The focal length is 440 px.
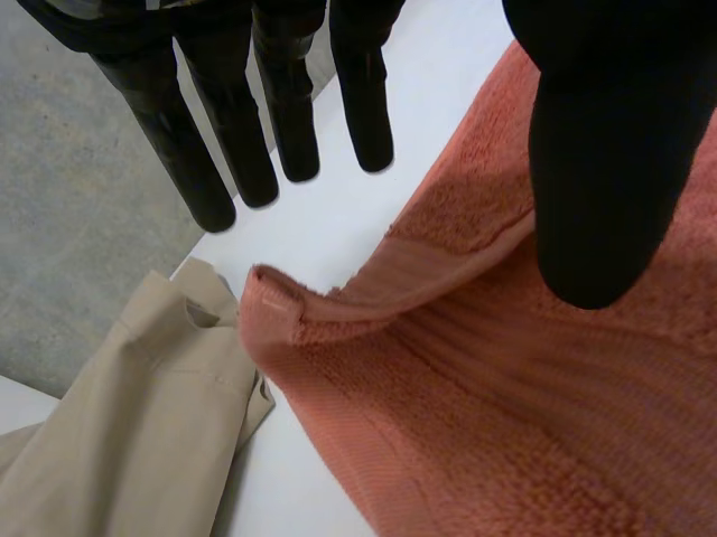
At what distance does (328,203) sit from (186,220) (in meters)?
0.347

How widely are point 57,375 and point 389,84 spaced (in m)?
0.558

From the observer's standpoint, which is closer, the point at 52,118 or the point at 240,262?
the point at 240,262

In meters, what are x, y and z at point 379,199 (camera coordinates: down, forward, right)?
(-0.044, 0.267, 0.012)

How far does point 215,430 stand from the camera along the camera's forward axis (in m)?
0.199

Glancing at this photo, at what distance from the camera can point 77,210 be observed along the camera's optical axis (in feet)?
1.771

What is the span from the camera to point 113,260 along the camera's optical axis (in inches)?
22.47

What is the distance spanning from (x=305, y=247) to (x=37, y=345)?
470mm

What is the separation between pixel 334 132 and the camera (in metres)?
0.425

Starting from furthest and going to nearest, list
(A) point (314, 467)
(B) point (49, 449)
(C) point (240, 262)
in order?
(C) point (240, 262), (B) point (49, 449), (A) point (314, 467)

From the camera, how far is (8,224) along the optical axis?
51.5cm

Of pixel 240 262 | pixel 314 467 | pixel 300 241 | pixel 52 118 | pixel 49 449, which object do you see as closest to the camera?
pixel 314 467

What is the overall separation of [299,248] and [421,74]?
0.554 ft

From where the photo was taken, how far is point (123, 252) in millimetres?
573

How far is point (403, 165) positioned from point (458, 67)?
0.090m

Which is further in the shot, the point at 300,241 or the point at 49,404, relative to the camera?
the point at 49,404

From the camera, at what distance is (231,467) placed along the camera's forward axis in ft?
0.672

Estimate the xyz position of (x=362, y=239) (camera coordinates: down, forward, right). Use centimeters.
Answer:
(-1.8, 25.1, 0.2)

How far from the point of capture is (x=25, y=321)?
21.56 inches

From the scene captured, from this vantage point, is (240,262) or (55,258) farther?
(55,258)

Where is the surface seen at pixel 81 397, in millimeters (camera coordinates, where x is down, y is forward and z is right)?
(73, 252, -161)

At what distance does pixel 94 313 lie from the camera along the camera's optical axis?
578 mm

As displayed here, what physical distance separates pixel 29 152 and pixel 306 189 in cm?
36.6
